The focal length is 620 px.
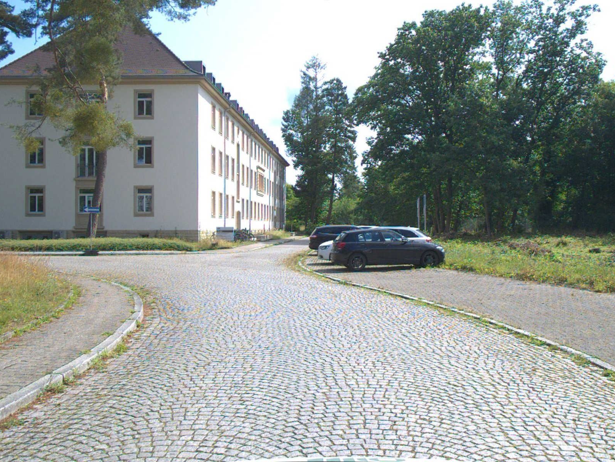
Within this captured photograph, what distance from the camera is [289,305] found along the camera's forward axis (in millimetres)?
12127

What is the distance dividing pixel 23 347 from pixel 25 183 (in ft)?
145

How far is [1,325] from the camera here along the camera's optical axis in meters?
8.46

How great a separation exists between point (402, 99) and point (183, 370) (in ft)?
230

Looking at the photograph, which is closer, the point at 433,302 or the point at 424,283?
the point at 433,302

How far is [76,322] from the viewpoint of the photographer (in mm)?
9599

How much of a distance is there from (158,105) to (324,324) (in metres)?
40.9

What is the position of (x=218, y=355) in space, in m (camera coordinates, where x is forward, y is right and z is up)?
(7.53, -1.07, -1.43)

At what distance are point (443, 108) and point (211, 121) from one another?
28.1 meters

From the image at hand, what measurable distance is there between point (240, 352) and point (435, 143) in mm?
61587

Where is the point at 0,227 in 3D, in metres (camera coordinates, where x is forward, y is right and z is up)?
(48.30, -23.59, 0.27)

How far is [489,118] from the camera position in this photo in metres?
59.5

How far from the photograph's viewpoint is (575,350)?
8040mm

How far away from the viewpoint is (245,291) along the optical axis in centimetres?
1488

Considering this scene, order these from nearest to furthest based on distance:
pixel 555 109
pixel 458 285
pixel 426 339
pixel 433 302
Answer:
1. pixel 426 339
2. pixel 433 302
3. pixel 458 285
4. pixel 555 109

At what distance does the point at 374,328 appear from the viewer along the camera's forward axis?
367 inches

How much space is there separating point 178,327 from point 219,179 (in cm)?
4622

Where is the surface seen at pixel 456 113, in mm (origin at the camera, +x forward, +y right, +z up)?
(56837, 13765, 10279)

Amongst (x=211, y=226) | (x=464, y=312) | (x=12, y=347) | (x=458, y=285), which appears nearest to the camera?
(x=12, y=347)

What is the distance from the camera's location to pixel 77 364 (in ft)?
22.7

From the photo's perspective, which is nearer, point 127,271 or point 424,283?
point 424,283

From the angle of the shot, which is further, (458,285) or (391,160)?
(391,160)

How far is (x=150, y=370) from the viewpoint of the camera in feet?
22.3
